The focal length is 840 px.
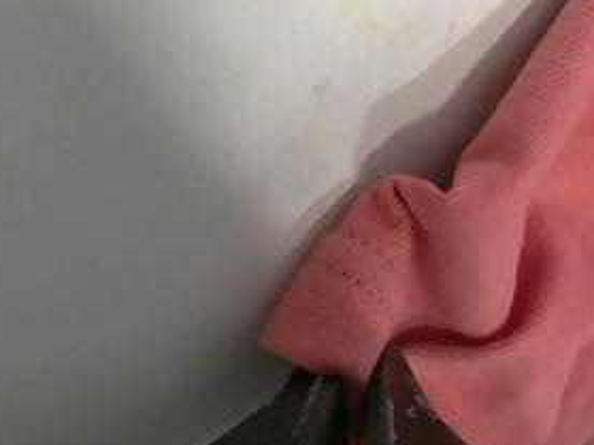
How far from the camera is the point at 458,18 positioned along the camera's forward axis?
131 millimetres

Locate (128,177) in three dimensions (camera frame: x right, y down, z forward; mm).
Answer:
(-20, -5, 106)

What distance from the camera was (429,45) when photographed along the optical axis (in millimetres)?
130

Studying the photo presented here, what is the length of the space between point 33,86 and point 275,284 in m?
0.053

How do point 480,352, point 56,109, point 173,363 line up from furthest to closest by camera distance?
point 480,352, point 173,363, point 56,109

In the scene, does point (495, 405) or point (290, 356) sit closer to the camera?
point (290, 356)

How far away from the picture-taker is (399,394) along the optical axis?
111 millimetres

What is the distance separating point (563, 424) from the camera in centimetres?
21.2

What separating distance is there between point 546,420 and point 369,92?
0.305 feet

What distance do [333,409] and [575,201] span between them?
0.082 m

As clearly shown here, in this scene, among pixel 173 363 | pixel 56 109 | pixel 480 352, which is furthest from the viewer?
pixel 480 352

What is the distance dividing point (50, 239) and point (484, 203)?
0.069m

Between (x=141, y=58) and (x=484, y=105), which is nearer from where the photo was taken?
(x=141, y=58)

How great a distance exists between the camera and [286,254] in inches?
5.17

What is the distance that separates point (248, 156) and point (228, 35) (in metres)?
0.018

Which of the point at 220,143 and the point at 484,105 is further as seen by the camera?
the point at 484,105

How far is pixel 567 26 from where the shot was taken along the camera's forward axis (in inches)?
5.65

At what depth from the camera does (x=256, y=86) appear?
112mm

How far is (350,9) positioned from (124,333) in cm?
5.5

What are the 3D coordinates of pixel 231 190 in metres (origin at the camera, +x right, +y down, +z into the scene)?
(-0.009, -0.004, 0.118)

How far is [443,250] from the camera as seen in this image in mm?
137

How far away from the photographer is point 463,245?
0.450 feet

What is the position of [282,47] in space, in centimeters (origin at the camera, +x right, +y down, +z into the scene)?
(-0.2, -2.3, 11.2)
